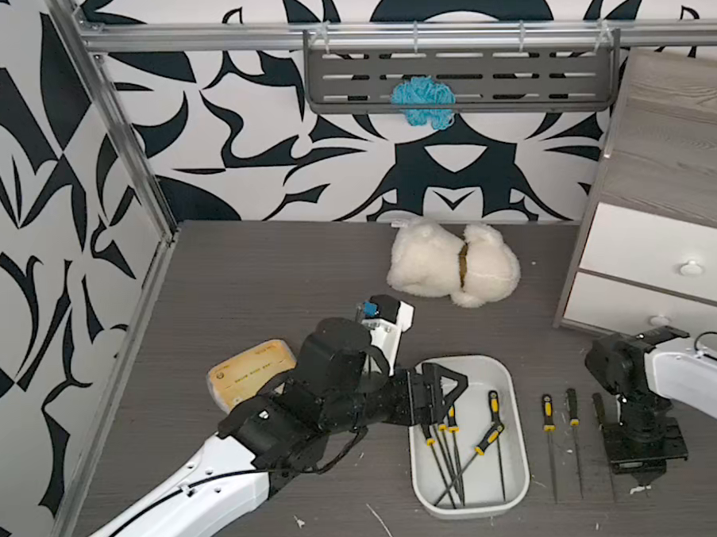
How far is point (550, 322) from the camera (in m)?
1.060
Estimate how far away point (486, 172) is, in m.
1.170
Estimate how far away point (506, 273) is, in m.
1.046
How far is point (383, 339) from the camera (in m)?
0.693
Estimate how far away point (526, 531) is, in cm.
84.6
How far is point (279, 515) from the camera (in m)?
0.864
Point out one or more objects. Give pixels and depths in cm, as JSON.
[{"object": "teal crumpled cloth", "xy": [422, 100], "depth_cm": 92.5}, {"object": "white plush toy", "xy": [476, 268], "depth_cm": 105.0}]
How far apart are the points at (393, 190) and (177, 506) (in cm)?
82.4
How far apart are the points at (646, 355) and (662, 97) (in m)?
0.487
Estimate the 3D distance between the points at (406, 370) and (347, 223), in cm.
64.3
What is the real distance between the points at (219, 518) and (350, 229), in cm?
81.1
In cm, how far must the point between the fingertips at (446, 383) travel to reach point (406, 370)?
11.3
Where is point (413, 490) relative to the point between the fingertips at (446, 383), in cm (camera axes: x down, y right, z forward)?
15.7, -4.4, 6.6
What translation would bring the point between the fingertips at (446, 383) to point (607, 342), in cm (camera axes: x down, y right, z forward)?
-4.7, 21.7, 4.7
